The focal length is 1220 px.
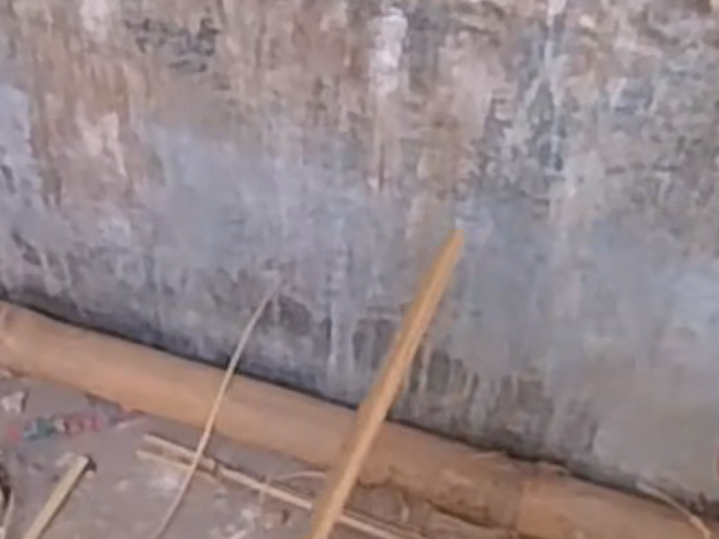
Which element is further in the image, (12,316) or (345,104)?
(12,316)

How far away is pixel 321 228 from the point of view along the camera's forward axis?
1069 mm

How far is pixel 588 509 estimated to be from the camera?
1148 millimetres

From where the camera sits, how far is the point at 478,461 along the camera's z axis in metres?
1.162

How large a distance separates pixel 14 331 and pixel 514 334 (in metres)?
0.517

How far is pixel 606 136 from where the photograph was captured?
89.2 cm

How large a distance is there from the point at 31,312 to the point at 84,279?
67 millimetres

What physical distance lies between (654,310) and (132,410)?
541 millimetres

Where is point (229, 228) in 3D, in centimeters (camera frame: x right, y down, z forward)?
(-12.0, -3.7, 111.4)

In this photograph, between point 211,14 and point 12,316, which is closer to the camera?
point 211,14

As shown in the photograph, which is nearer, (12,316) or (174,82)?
(174,82)

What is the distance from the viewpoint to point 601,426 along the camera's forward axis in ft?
3.745

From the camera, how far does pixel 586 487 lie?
1.146 m

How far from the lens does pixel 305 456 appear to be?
122.8 cm

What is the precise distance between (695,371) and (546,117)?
0.286 meters

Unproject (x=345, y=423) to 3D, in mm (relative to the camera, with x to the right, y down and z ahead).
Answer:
(-16, 155, 1231)

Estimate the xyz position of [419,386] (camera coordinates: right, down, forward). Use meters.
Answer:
(0.057, 0.114, 1.194)

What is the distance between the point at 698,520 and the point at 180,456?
0.491m

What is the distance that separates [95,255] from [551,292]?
467 mm

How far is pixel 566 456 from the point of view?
1.173 metres

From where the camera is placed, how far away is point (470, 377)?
1162 millimetres
